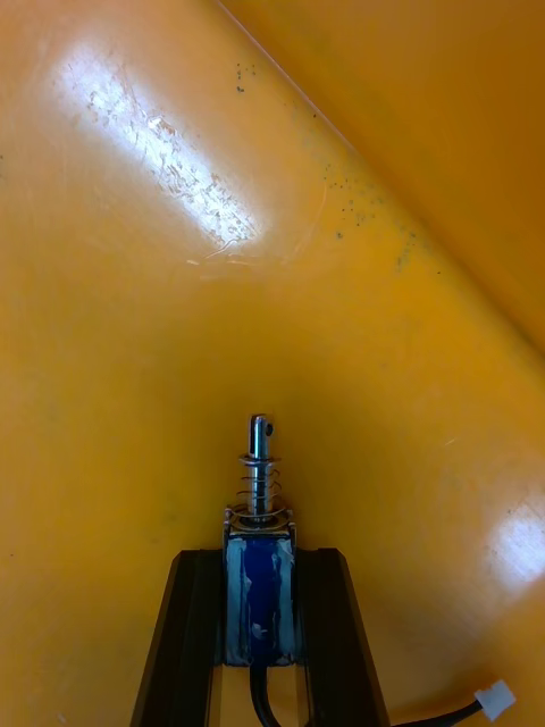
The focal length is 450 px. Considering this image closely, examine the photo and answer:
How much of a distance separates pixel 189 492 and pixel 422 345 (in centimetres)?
6.5

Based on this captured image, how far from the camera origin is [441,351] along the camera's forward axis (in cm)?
10.6

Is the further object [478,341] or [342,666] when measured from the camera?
[478,341]

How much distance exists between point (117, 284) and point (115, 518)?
0.054m

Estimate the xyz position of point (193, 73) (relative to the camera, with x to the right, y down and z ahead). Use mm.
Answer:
(-15, -61, 96)

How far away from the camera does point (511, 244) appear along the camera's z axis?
8.9 cm

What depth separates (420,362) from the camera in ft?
0.346

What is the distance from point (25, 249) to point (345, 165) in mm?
73

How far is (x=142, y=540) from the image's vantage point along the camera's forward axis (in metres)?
0.103

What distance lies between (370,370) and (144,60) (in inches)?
3.34

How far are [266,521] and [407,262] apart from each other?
66 mm

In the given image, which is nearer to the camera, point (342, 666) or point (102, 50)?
point (342, 666)

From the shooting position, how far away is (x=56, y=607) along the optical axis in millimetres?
103

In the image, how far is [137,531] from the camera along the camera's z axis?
0.338 ft

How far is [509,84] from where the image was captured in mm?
64

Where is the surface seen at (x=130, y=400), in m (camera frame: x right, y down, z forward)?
(-0.030, 0.011, 0.101)

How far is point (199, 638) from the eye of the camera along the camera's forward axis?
76 millimetres

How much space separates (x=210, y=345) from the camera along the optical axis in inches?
3.98

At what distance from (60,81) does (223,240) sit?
0.048 metres

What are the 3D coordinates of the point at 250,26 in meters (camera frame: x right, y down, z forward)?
(-0.002, -0.070, 0.094)
